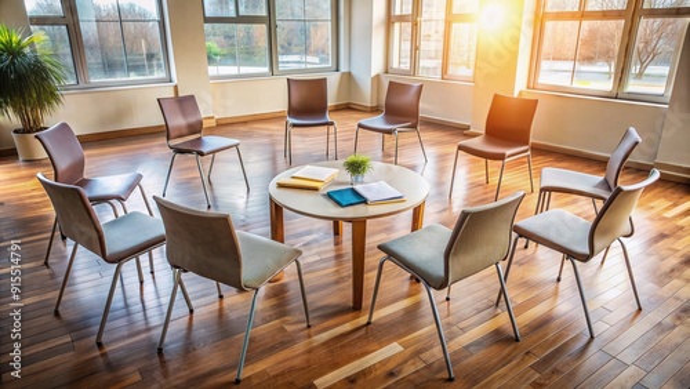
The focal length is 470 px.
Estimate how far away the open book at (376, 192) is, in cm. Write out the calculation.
Edges: (353, 187), (405, 199)
Physical size ≈ 29.1 cm
Size in pixels = √((405 − 353)² + (199 − 187)²) = 53 px
Distance = focal length × physical size / size in pixels = 470 × 29.1 / 53 = 258.1 cm
